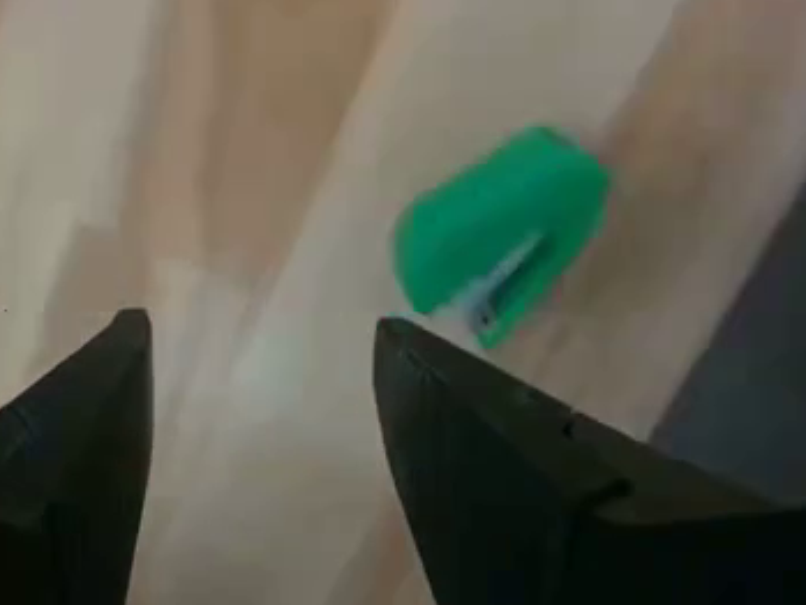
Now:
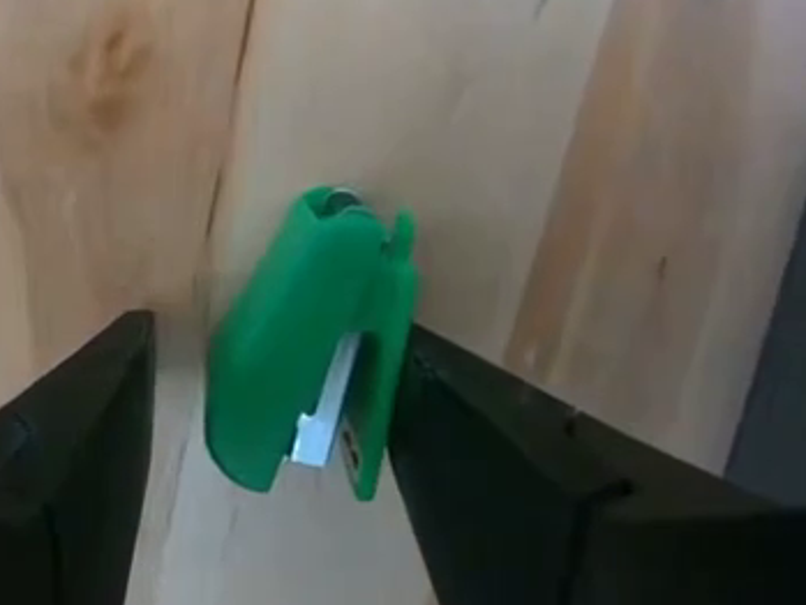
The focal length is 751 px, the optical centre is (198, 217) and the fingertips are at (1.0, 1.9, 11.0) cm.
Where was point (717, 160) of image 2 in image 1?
[777, 77]
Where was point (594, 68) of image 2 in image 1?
out of view
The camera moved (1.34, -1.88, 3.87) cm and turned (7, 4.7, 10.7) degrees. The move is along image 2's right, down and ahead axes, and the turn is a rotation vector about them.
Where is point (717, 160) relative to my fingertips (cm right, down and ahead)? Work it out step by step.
Match in image 1: (777, 77)
Lens distortion: small
With the camera's turn undone = (777, 77) rotated by (-7, -4.7, -10.7) degrees = (649, 84)
Parallax in y = 84 - 160 = -76 px
Pixels from centre = 84 - 217 = -133 px
Depth = (focal length × move down - pixels from centre × move ahead) / parallax = (751 × (-1.88) - (-133) × 3.87) / (-76) = (-1411.88 - (-514.71)) / (-76) = -897.17 / (-76) = 11.8 cm
Right of the camera = (x - centre x) × depth / focal length = (717 - 198) × 11.8 / 751 = 8.2 cm
Down from the camera = (y - centre y) × depth / focal length = (160 - 217) × 11.8 / 751 = -0.9 cm
From the fingertips = (right, down, depth) - fingertips = (8.2, -0.9, 11.8) - (1.0, 1.9, 11.0) = (7.2, -2.8, 0.8) cm
If I closed now, would that point be between the fingertips? no
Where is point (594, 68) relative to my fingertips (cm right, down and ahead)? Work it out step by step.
Match in image 1: out of view, so can't triangulate
Depth ≈ 10.7 cm
Right of the camera = (x - centre x) × depth / focal length = (594 - 198) × 10.7 / 751 = 5.6 cm
Down from the camera = (y - centre y) × depth / focal length = (68 - 217) × 10.7 / 751 = -2.1 cm
From the fingertips = (right, down, depth) - fingertips = (5.6, -2.1, 10.7) - (1.0, 1.9, 11.0) = (4.6, -4.0, -0.3) cm
If I closed now, would that point be between the fingertips? no
